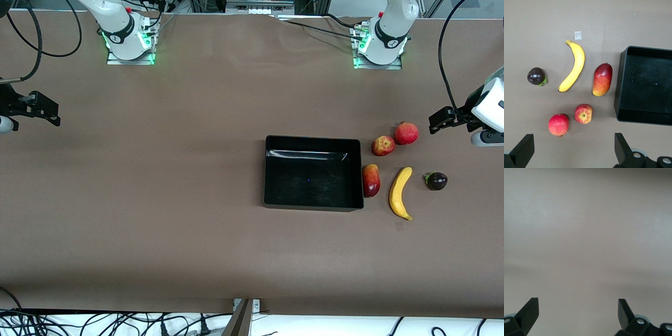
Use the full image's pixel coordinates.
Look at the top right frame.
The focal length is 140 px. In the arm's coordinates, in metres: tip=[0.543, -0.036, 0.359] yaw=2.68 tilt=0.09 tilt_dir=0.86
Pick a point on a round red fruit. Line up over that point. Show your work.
Round red fruit: pixel (558, 124)
Going straight down, the gripper lands at: (583, 84)
Error right in the image ≈ -0.088 m
Error up in the image ≈ -0.133 m
Image right, in the arm's axes = (cos(yaw), sin(yaw)) = (cos(2.68), sin(2.68)) = (-0.895, 0.445)
Image up, in the arm's axes = (-sin(yaw), cos(yaw)) = (-0.445, -0.895)
Move = error right × image right + error up × image up = -0.088 × (-0.895, 0.445) + (-0.133) × (-0.445, -0.895) = (0.138, 0.080) m
New position = tip + move = (0.543, -0.036) + (0.138, 0.080) = (0.681, 0.044) m
Distance to move = √(0.138² + 0.080²) = 0.160 m
Lined up to begin with (within 0.02 m)? 0.160 ≥ 0.02, so no
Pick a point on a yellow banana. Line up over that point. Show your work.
Yellow banana: pixel (575, 66)
Going straight down, the gripper lands at: (583, 84)
Error right in the image ≈ -0.025 m
Error up in the image ≈ 0.069 m
Image right, in the arm's axes = (cos(yaw), sin(yaw)) = (cos(2.68), sin(2.68)) = (-0.895, 0.445)
Image up, in the arm's axes = (-sin(yaw), cos(yaw)) = (-0.445, -0.895)
Move = error right × image right + error up × image up = -0.025 × (-0.895, 0.445) + 0.069 × (-0.445, -0.895) = (-0.008, -0.073) m
New position = tip + move = (0.543, -0.036) + (-0.008, -0.073) = (0.535, -0.109) m
Distance to move = √((-0.008)² + (-0.073)²) = 0.073 m
Lined up to begin with (within 0.02 m)? 0.073 ≥ 0.02, so no
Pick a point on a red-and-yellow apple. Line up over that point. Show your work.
Red-and-yellow apple: pixel (583, 113)
Going straight down, the gripper lands at: (583, 84)
Error right in the image ≈ 0.001 m
Error up in the image ≈ -0.096 m
Image right, in the arm's axes = (cos(yaw), sin(yaw)) = (cos(2.68), sin(2.68)) = (-0.895, 0.445)
Image up, in the arm's axes = (-sin(yaw), cos(yaw)) = (-0.445, -0.895)
Move = error right × image right + error up × image up = 0.001 × (-0.895, 0.445) + (-0.096) × (-0.445, -0.895) = (0.042, 0.086) m
New position = tip + move = (0.543, -0.036) + (0.042, 0.086) = (0.585, 0.050) m
Distance to move = √(0.042² + 0.086²) = 0.096 m
Lined up to begin with (within 0.02 m)? 0.096 ≥ 0.02, so no
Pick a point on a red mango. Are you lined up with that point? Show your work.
Red mango: pixel (602, 79)
Going straight down, the gripper lands at: (583, 84)
Error right in the image ≈ 0.067 m
Error up in the image ≈ 0.024 m
Image right, in the arm's axes = (cos(yaw), sin(yaw)) = (cos(2.68), sin(2.68)) = (-0.895, 0.445)
Image up, in the arm's axes = (-sin(yaw), cos(yaw)) = (-0.445, -0.895)
Move = error right × image right + error up × image up = 0.067 × (-0.895, 0.445) + 0.024 × (-0.445, -0.895) = (-0.071, 0.008) m
New position = tip + move = (0.543, -0.036) + (-0.071, 0.008) = (0.472, -0.028) m
Distance to move = √((-0.071)² + 0.008²) = 0.071 m
Lined up (within 0.02 m)? 0.071 ≥ 0.02, so no
